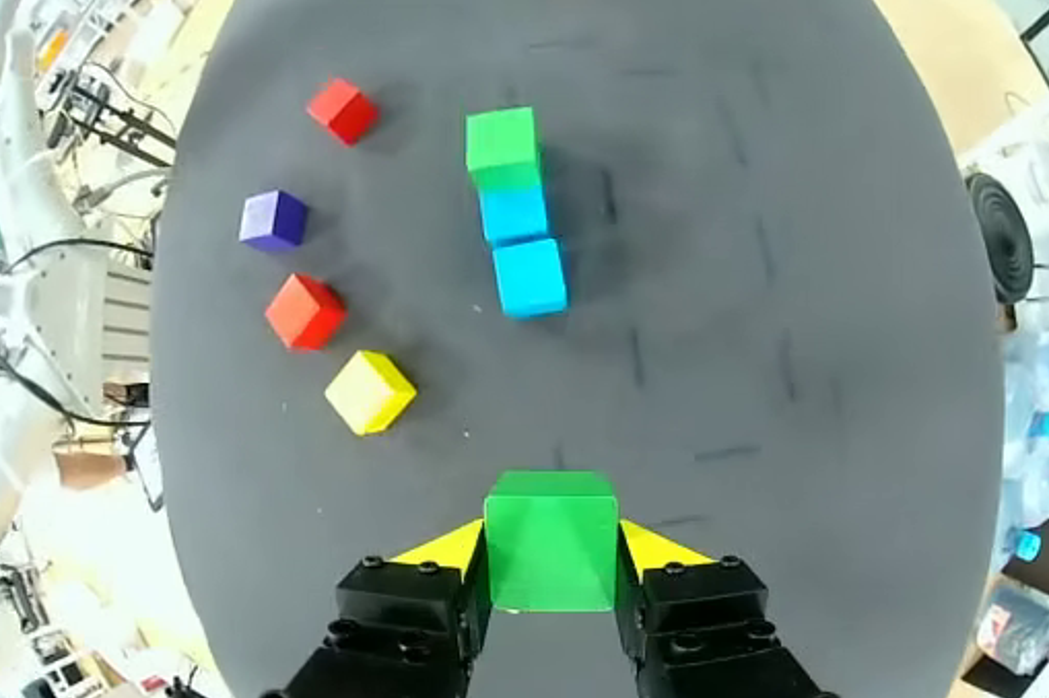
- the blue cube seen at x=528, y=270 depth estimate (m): 0.194
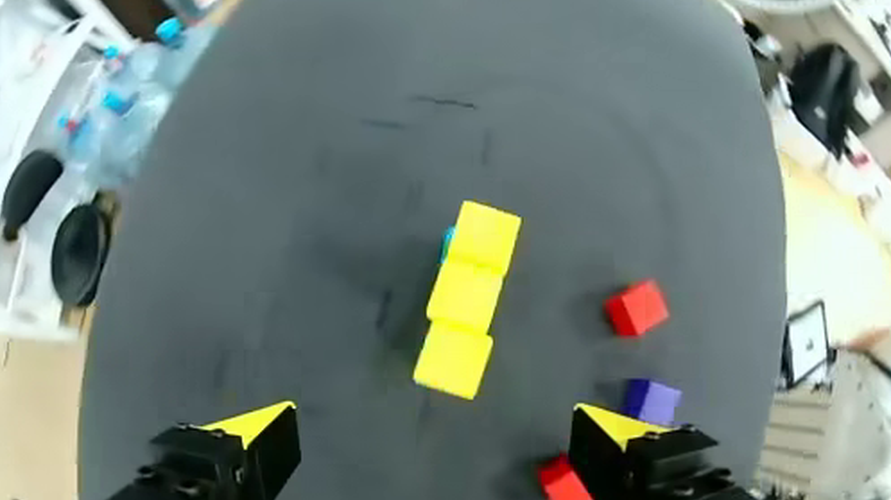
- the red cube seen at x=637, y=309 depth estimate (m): 0.232
